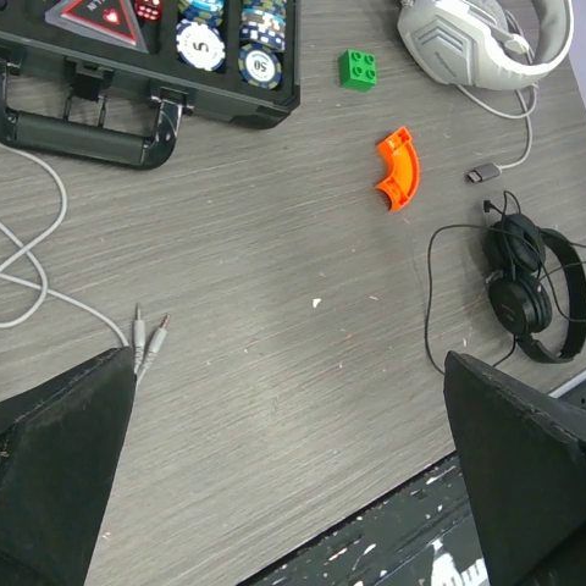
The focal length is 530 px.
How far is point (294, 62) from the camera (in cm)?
45.4
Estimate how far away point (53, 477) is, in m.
0.099
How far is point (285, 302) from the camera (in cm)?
47.4
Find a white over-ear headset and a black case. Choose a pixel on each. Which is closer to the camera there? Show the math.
White over-ear headset: pixel (459, 39), depth ≈ 52.4 cm
Black case: pixel (6, 42), depth ≈ 34.9 cm
Depths: 34.9 < 52.4
Answer: black case
